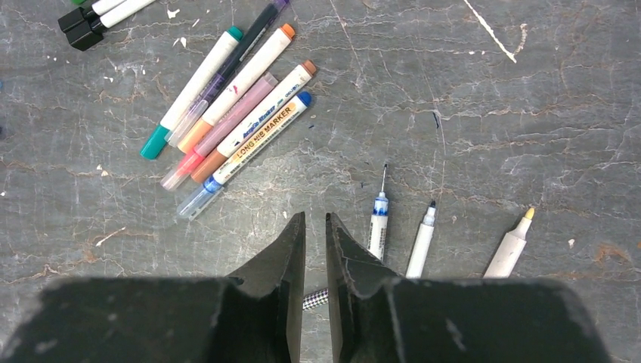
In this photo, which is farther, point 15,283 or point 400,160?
point 15,283

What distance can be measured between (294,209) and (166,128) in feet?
0.384

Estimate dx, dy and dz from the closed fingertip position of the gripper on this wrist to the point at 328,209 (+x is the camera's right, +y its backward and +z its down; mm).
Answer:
(9, -87, 3)

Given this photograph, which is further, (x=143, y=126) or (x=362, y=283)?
(x=143, y=126)

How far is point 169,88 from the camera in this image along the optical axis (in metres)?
0.260

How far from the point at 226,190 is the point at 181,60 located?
0.110m

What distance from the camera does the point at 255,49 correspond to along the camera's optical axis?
0.797ft

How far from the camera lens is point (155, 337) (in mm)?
31

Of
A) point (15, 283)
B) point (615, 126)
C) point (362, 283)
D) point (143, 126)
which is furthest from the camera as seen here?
point (15, 283)

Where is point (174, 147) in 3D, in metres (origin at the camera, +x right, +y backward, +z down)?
(-0.115, -0.260, -0.028)

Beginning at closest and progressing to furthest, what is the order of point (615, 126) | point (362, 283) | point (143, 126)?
point (362, 283) < point (615, 126) < point (143, 126)

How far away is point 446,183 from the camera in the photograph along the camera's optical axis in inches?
8.68

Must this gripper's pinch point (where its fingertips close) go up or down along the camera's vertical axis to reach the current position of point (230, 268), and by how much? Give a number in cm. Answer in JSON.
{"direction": "down", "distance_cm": 5.0}

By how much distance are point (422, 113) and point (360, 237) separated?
0.314 feet

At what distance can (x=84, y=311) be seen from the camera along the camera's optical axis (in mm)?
32

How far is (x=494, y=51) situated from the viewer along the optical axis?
0.699 feet

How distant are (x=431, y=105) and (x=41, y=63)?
33.0cm

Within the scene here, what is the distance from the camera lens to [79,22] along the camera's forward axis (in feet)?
0.864

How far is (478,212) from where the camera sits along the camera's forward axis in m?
0.217

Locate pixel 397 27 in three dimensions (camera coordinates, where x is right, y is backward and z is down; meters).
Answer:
(0.055, -0.225, -0.107)

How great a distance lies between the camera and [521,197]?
0.212 m

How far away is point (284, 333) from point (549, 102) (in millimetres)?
225

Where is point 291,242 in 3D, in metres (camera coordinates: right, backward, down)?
(-0.009, -0.105, 0.019)

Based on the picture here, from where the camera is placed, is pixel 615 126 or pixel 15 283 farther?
pixel 15 283

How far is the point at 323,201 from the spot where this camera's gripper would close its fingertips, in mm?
88

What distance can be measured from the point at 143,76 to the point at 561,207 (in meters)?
0.320

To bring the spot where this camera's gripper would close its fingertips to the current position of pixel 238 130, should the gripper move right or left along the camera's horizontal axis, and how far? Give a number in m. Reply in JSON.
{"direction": "left", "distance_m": 0.057}
